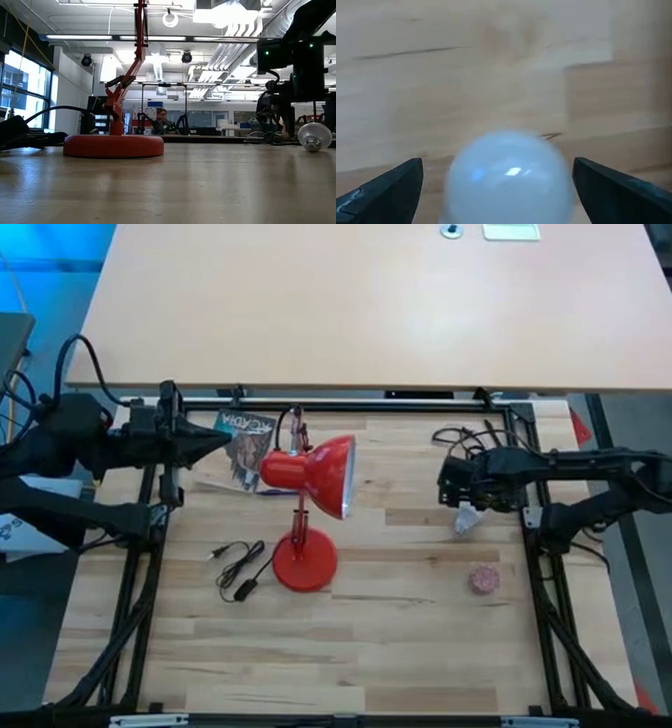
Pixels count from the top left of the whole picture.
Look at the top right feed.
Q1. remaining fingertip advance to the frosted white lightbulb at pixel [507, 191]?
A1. About 1.5 cm along the axis.

